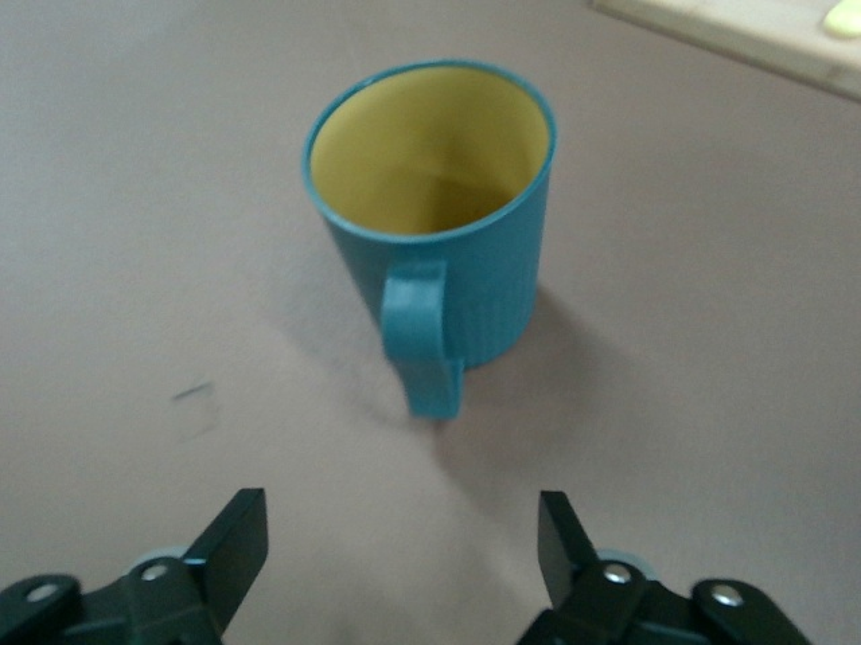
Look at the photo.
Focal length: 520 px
<question>In the gripper's frame of reference, is the handle up or down from the jaws' axis, and how much? (in centimeters) Format: JSON Positive means down.</question>
<answer>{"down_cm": -6.7}</answer>
<question>Tell me how far the end effector's fingertips are from the cup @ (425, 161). (in centimeters) Format: JSON</question>
<answer>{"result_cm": 14.0}</answer>
<question>From this vantage point, how far off is the handle? (in centimeters) Format: JSON</question>
<answer>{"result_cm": 14.7}</answer>
<question>How far left or right should I steer the arm to line up with the handle? (in centimeters) Format: JSON Positive means right.</question>
<answer>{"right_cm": 0.4}</answer>
